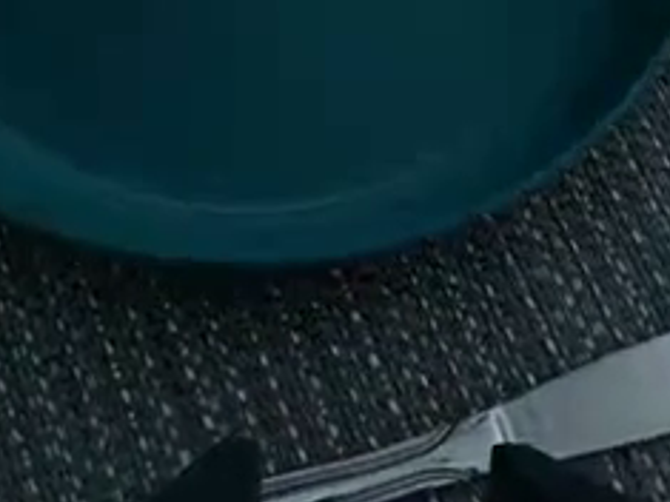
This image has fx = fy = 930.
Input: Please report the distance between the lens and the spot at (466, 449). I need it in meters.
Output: ~0.19 meters
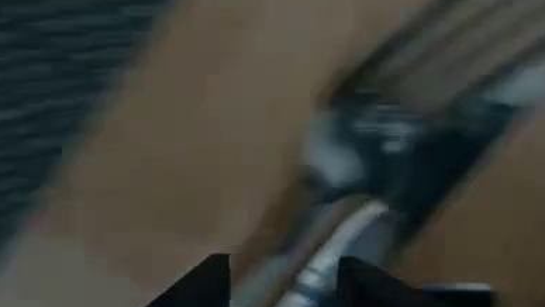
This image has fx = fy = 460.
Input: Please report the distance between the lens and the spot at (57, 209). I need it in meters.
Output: ~0.11 meters
